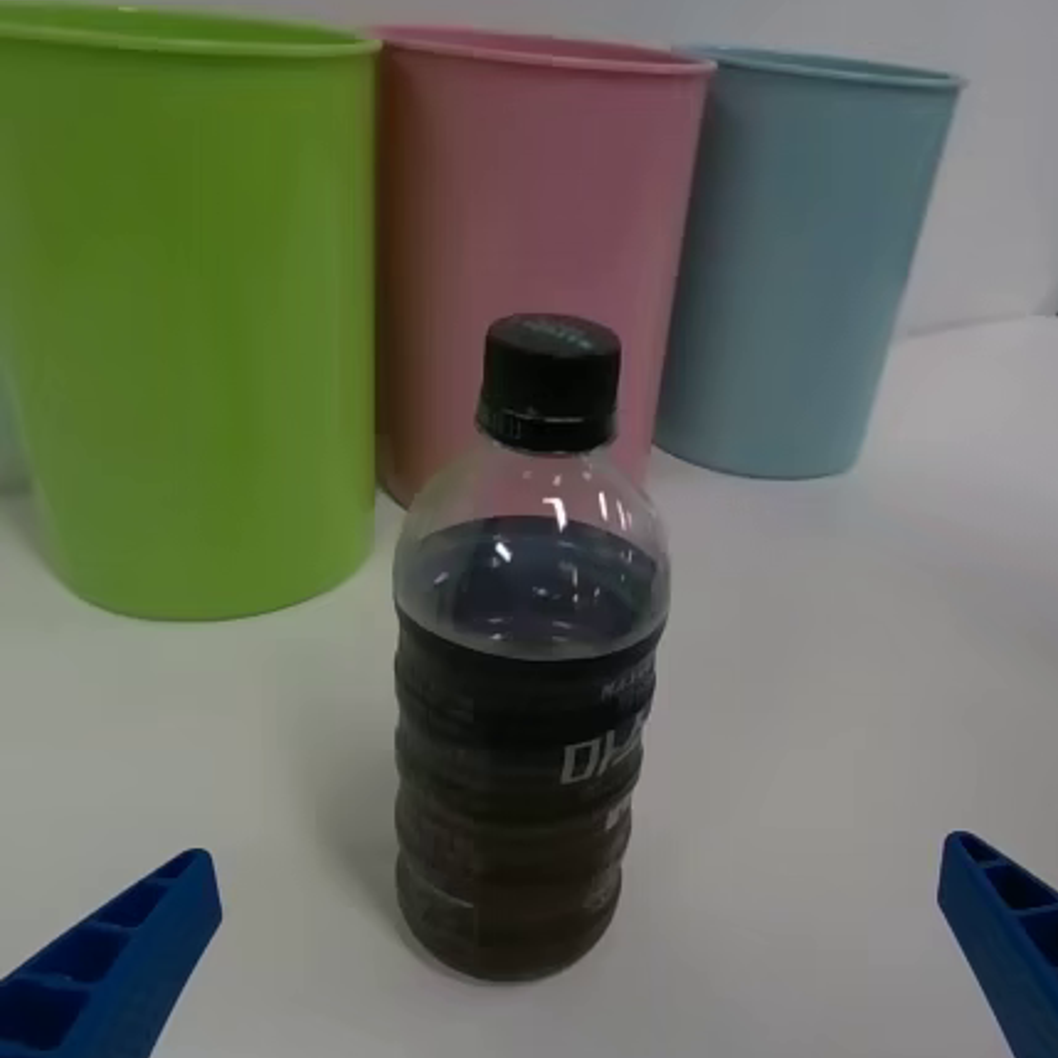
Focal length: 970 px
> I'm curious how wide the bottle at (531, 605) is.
6.2 centimetres.
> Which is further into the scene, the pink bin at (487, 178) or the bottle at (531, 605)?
The pink bin.
